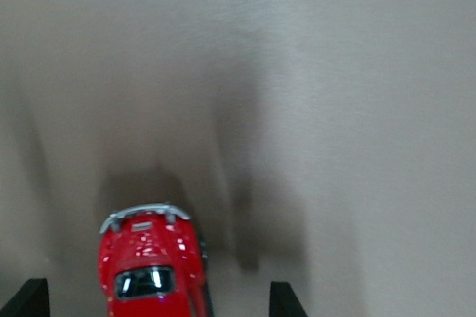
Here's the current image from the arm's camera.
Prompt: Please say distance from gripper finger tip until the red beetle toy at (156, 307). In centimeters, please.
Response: roughly 2 cm

